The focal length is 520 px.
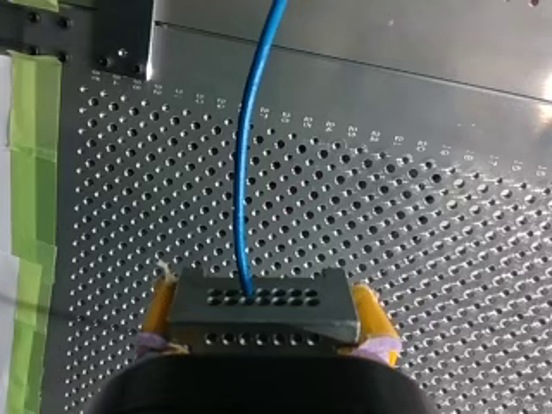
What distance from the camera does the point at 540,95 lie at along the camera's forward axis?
16.83 inches

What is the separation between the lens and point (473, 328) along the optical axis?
1.641ft

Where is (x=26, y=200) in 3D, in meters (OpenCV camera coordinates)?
(-0.257, -0.006, 0.529)

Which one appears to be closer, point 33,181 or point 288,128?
point 288,128

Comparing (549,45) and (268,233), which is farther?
(268,233)

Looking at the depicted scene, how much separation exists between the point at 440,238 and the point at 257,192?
17.3cm

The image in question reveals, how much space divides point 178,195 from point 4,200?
0.190m

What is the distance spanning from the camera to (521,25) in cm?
41.3

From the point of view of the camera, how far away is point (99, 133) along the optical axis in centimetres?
49.3

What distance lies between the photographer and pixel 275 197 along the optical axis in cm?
48.8

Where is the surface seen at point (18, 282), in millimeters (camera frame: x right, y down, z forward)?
(-286, 83, 566)

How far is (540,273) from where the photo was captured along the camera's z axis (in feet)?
1.554

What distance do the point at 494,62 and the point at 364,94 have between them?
102 millimetres

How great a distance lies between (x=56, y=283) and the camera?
55.7 centimetres

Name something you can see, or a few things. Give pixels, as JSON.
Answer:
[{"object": "dark perforated connector", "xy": [263, 301]}, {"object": "thin blue cable", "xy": [240, 173]}]

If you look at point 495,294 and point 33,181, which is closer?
point 495,294

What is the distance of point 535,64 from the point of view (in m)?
0.421

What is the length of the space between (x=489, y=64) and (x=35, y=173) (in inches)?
16.90
